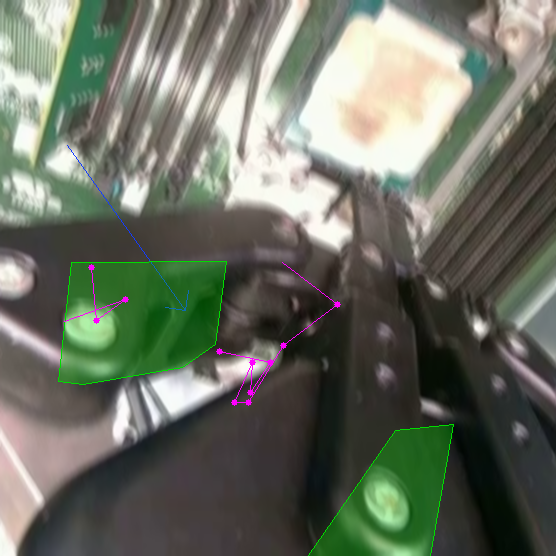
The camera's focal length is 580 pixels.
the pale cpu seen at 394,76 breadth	4.3 cm
